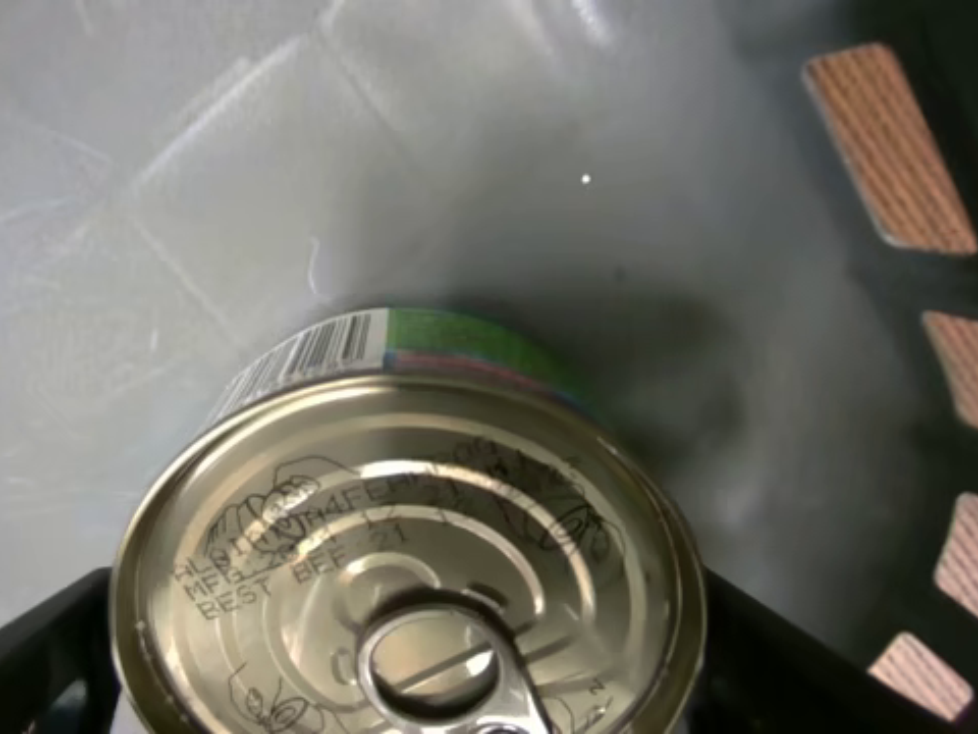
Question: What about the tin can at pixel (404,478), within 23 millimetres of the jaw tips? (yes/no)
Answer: no

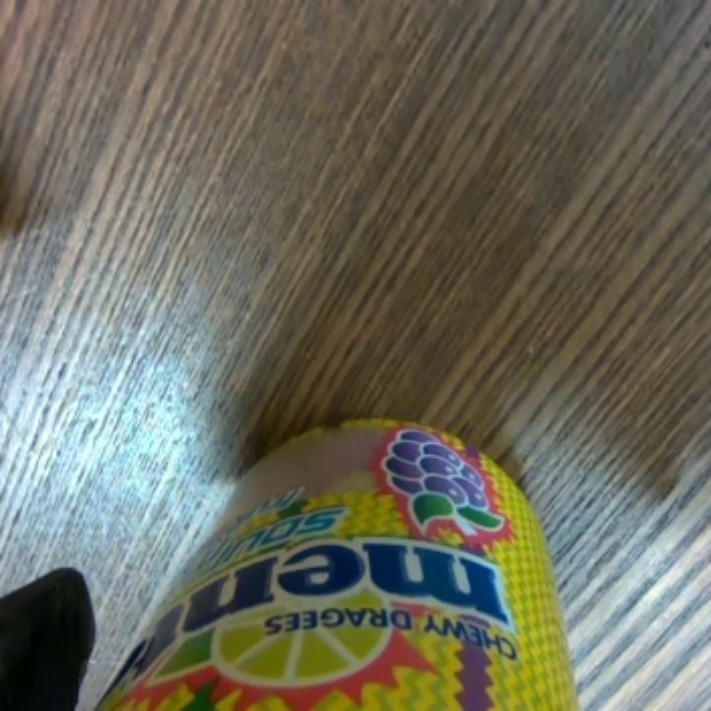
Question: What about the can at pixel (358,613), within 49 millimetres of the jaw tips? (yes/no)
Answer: yes

